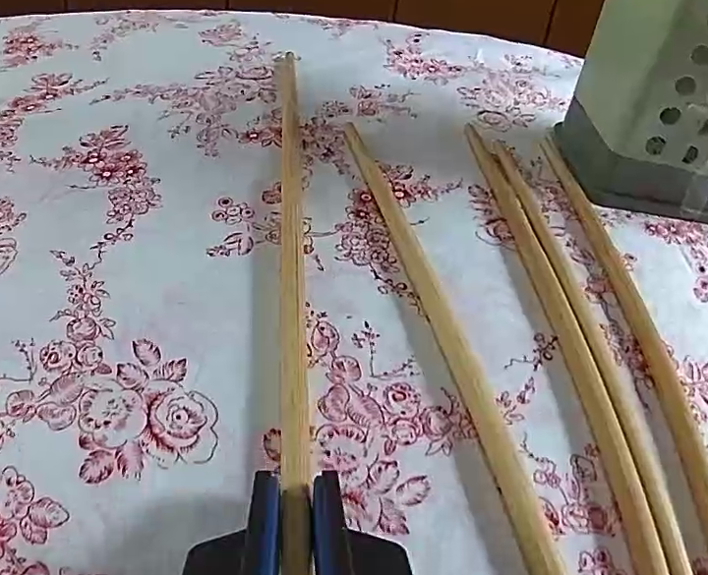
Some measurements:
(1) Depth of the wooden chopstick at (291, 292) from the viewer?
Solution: 16 cm
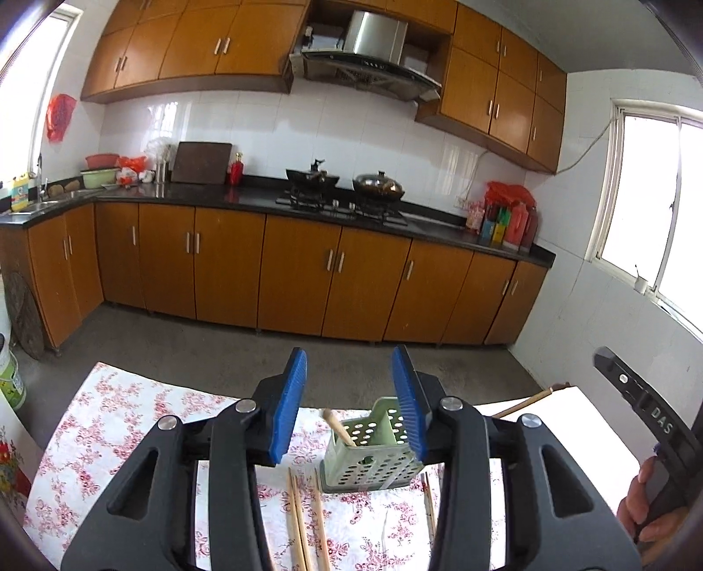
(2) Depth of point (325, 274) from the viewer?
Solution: 137 cm
